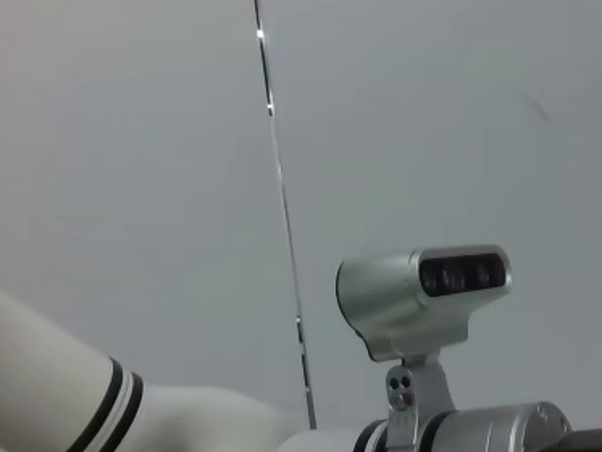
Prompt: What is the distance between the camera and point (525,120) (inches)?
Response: 32.9in

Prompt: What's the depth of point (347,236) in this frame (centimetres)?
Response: 80.2cm

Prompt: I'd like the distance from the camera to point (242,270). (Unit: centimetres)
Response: 78.7cm

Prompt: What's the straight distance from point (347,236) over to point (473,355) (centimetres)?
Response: 14.2cm

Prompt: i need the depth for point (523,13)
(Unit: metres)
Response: 0.853m

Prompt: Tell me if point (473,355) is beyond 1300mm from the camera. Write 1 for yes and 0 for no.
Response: 0

